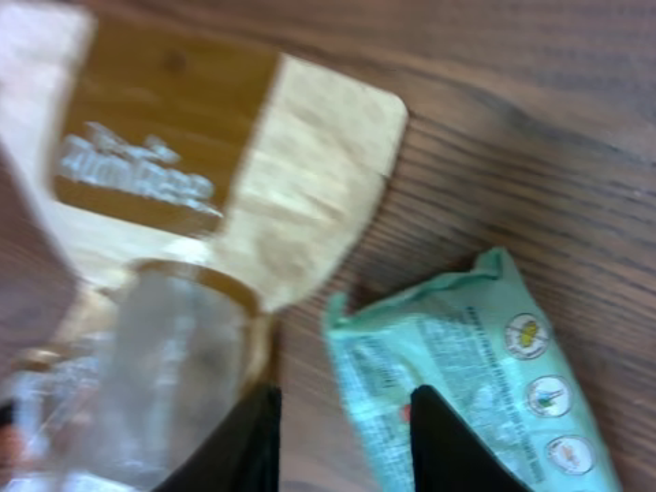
### Where along the depth axis is the green packet at (470, 369), counting from the camera?
Around 12.7 centimeters.

### Order point (481, 228) and point (258, 358) by distance to the camera: which is closest?
Point (481, 228).

### I need the actual distance from the green packet at (470, 369) to point (550, 356), not the on-screen one.
Around 2.2 centimeters.

